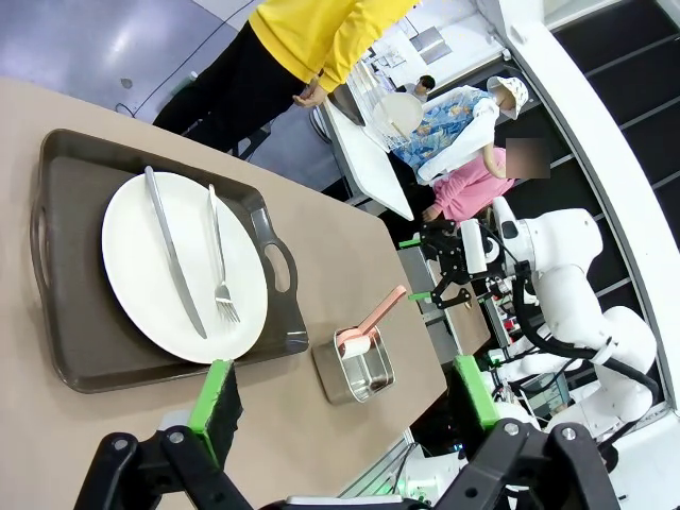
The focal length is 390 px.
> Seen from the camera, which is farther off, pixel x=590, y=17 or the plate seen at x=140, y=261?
Pixel x=590, y=17
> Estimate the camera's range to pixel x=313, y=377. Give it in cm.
60.0 cm
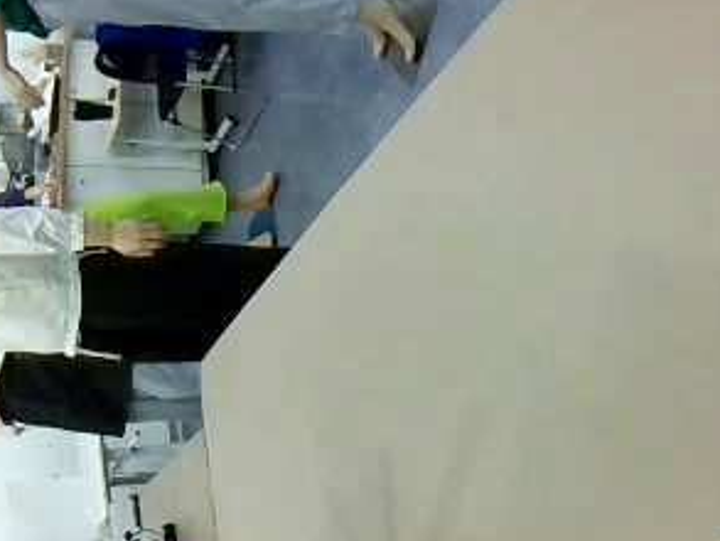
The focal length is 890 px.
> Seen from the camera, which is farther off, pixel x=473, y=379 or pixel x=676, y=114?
Pixel x=473, y=379
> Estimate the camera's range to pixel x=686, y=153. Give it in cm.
41.2 cm
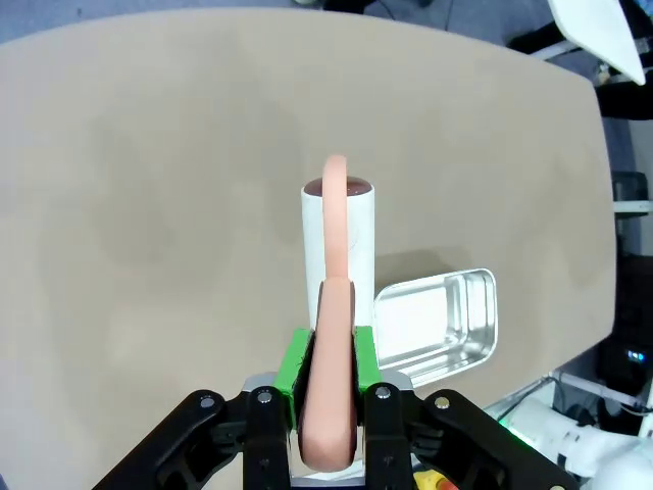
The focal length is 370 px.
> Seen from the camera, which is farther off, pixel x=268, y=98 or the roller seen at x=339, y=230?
Pixel x=268, y=98
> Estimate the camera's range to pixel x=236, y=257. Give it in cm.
39.1 cm
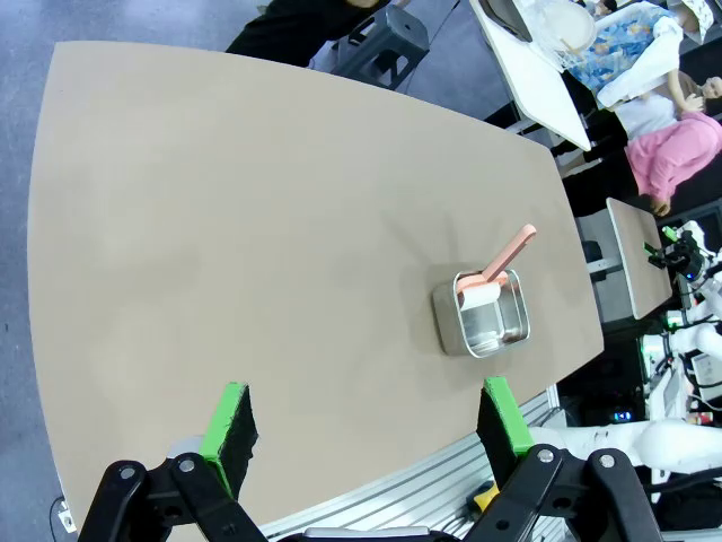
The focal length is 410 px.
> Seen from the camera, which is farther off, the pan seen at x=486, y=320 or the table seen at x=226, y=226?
The pan
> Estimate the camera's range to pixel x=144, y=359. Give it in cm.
35.8 cm
